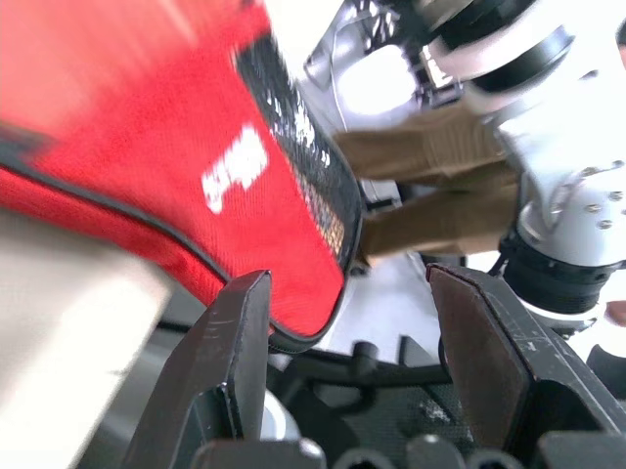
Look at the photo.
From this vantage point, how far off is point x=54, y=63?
approximately 0.132 m
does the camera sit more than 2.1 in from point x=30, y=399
yes
